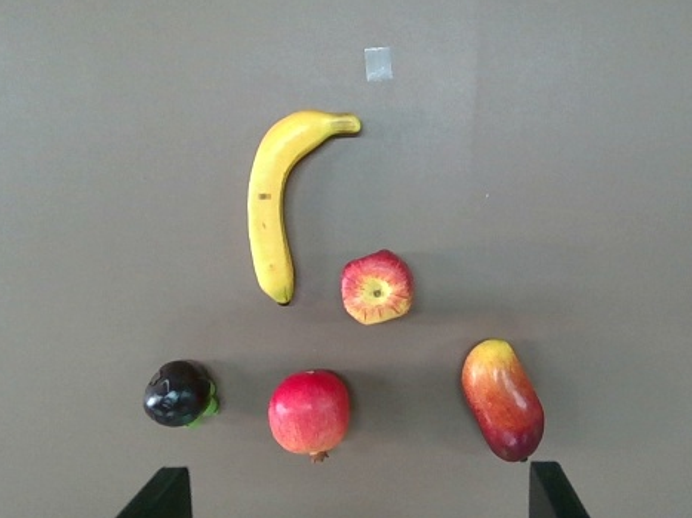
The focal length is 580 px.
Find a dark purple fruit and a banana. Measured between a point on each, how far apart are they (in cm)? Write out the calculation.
Dark purple fruit: at (181, 394), depth ≈ 54.0 cm
Banana: at (273, 196), depth ≈ 52.5 cm
Offset in the image plane ≈ 20.6 cm
Depth offset = 54.0 - 52.5 = 1.5 cm
Distance = sqrt(offset in the image plane^2 + depth offset^2) = sqrt(20.6^2 + 1.5^2) = 20.7 cm
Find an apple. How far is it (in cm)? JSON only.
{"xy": [377, 287], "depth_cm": 51.0}
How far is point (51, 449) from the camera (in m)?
0.603
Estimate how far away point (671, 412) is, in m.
0.577
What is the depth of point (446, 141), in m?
0.544
